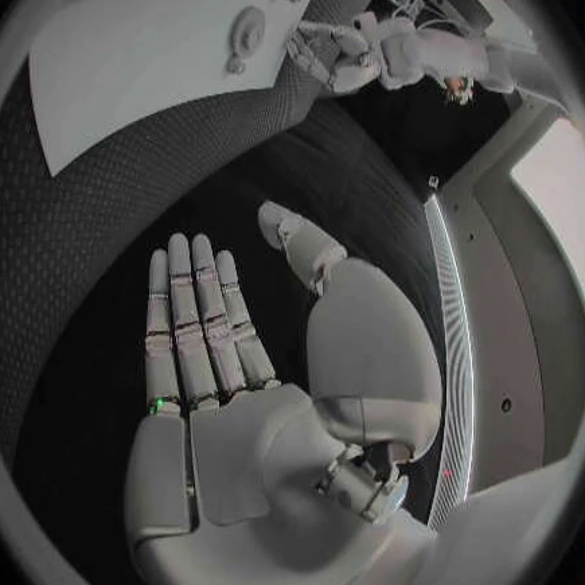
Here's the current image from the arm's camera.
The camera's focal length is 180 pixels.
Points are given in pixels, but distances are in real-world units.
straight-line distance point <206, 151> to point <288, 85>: 28.2cm
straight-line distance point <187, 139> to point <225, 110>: 8.4cm
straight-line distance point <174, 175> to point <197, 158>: 5.1cm
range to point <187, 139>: 18.8cm
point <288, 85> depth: 33.8cm
